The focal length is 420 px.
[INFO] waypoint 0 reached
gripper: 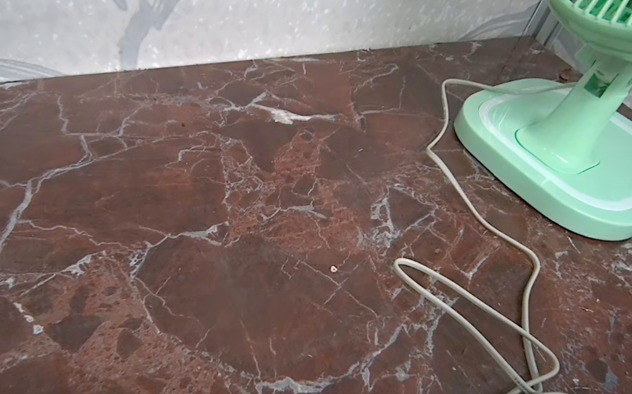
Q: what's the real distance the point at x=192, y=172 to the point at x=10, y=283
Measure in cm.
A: 15.3 centimeters.
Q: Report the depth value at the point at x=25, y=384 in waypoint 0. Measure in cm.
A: 20.3 centimeters.
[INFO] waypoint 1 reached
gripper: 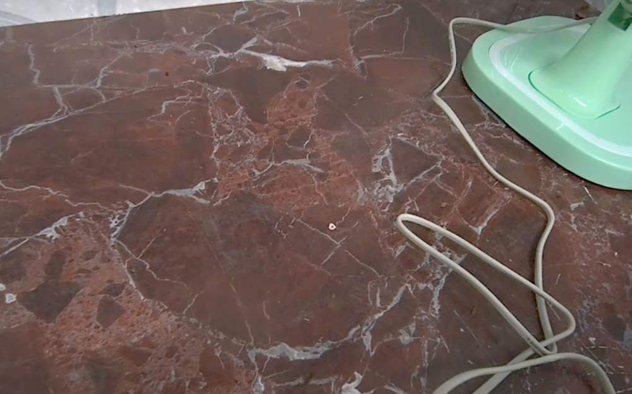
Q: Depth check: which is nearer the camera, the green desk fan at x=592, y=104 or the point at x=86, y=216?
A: The point at x=86, y=216.
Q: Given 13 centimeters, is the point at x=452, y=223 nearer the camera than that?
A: Nope.
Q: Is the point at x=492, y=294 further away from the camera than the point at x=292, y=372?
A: Yep.
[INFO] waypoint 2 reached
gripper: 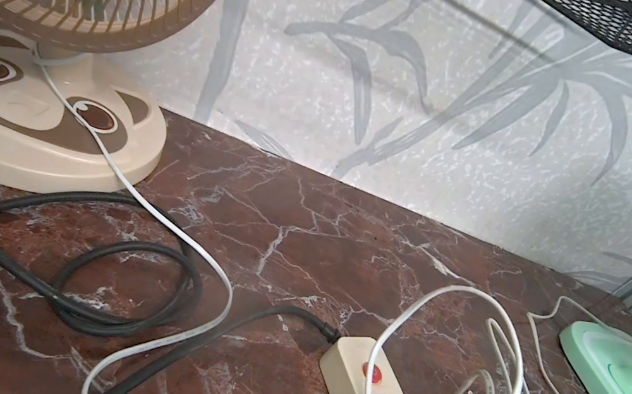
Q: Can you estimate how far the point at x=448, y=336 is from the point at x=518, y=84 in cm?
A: 32.7 centimeters.
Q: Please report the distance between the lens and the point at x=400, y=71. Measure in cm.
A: 56.4 centimeters.
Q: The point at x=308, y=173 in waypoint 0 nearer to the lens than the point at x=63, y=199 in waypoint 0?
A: Nope.
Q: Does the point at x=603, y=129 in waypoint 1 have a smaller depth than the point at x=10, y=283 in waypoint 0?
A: Nope.
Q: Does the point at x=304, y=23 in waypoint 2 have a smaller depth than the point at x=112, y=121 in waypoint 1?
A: Nope.
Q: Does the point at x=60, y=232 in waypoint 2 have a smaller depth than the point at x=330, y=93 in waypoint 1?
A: Yep.
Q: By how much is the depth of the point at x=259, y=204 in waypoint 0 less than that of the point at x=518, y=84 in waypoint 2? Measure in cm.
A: 26.3 centimeters.
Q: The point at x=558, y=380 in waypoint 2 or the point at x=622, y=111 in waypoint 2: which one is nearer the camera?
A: The point at x=558, y=380 in waypoint 2.
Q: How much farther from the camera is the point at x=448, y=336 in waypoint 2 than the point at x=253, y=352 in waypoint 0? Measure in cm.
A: 20.8 centimeters.
